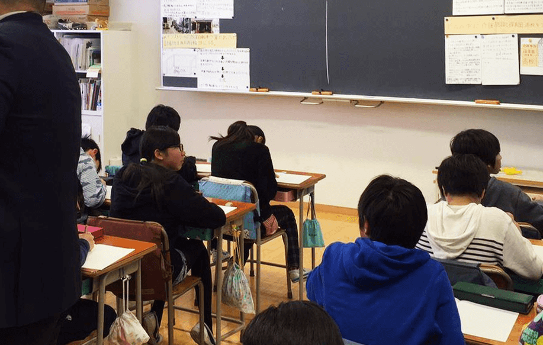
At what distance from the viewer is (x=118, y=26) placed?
7.40 metres

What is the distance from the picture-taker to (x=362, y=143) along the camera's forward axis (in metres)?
6.42

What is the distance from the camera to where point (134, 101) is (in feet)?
24.5

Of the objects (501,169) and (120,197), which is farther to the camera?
(501,169)

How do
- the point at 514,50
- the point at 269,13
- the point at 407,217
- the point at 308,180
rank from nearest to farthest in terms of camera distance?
the point at 407,217, the point at 308,180, the point at 514,50, the point at 269,13

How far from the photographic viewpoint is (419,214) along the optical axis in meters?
2.02

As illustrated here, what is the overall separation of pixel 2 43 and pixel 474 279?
176 centimetres

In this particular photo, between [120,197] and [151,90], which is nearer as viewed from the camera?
[120,197]

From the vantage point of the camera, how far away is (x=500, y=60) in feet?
18.0

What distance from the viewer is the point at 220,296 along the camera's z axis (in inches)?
136

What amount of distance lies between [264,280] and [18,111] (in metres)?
3.45

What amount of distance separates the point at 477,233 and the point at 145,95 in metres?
5.31

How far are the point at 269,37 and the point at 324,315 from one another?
208 inches

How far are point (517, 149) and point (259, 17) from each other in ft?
8.26

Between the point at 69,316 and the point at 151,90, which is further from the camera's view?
the point at 151,90

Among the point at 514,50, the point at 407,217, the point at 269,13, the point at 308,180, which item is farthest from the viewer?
the point at 269,13

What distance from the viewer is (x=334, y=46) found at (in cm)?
619

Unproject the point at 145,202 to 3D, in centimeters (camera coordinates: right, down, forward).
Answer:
(-58, 14, 329)

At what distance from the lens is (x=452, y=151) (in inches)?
143

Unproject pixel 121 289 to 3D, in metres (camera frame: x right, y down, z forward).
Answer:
(-0.63, 0.49, 3.01)

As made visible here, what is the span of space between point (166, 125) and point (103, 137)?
300cm

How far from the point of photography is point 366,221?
80.8 inches

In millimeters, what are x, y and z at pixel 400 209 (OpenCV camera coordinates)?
(355, 101, 1983)
